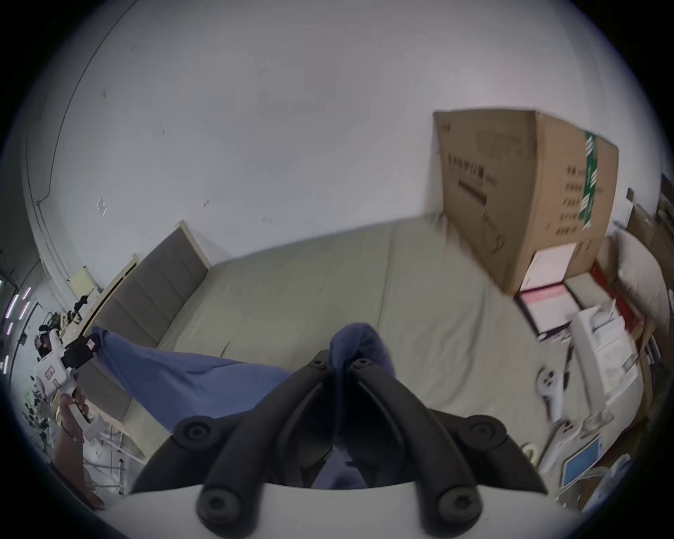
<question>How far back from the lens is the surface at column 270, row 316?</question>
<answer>It's about 665 mm away.</answer>
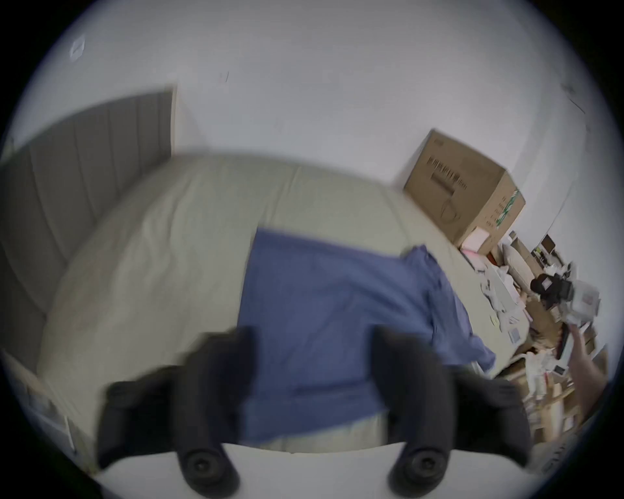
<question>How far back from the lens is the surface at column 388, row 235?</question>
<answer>It's about 623 mm away.</answer>
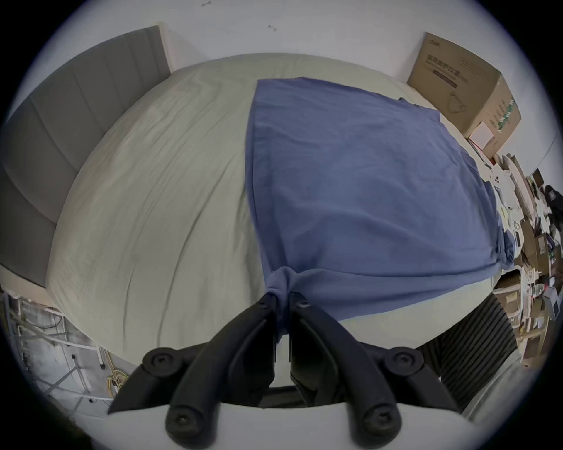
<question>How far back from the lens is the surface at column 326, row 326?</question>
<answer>It's about 67 mm away.</answer>
